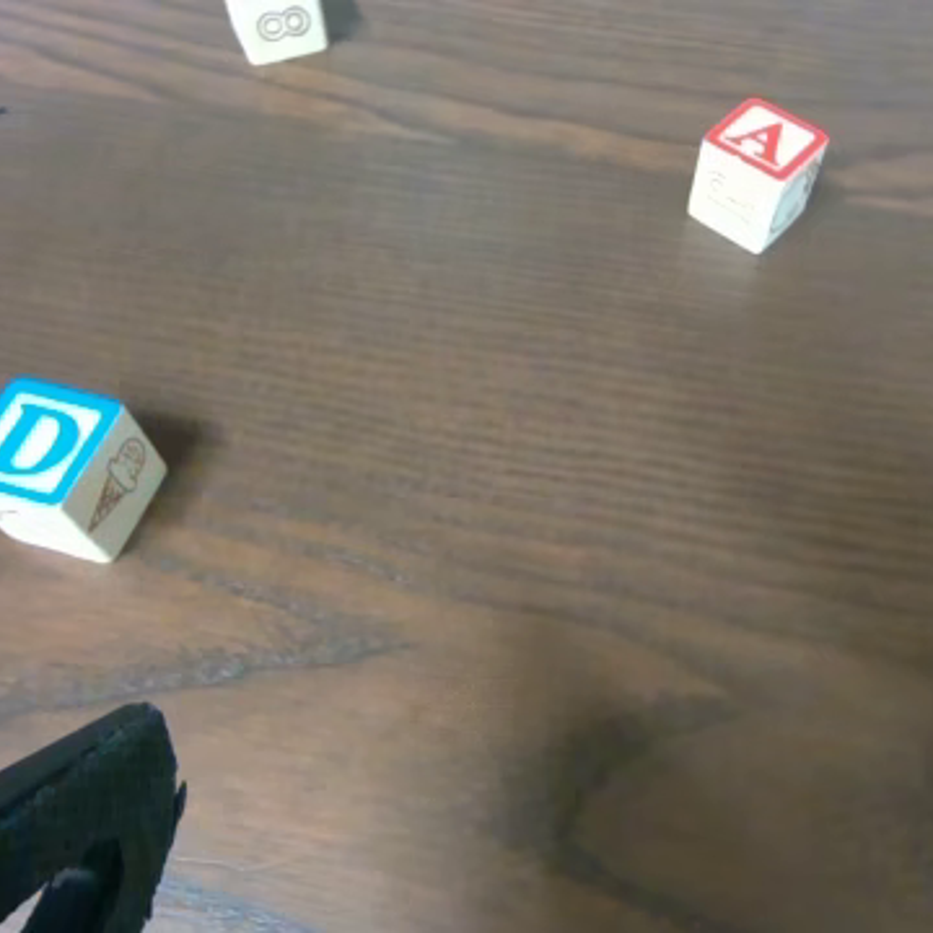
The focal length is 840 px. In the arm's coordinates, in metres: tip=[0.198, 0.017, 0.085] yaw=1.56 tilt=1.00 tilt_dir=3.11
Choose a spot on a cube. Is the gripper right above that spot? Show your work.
Cube: at (53, 467)
Going straight down, the gripper lands at: (551, 881)
Gap right in the picture: about -0.115 m
Gap up in the picture: about 0.079 m
Picture right, in the arm's axes = (cos(yaw), sin(yaw)) = (cos(1.56), sin(1.56)) = (0.011, 1.000)
Picture up, in the arm's axes = (-sin(yaw), cos(yaw)) = (-1.000, 0.011)
Move = gap right * picture right + gap up * picture up = -0.115 * (0.011, 1.000) + 0.079 * (-1.000, 0.011) = (-0.080, -0.114) m
Target = tip + move = (0.198, 0.017) + (-0.080, -0.114) = (0.118, -0.097) m
Distance to move = sqrt((-0.080)^2 + (-0.114)^2) = 0.139 m
Lined up (within 0.02 m)? 0.139 >= 0.02, so no
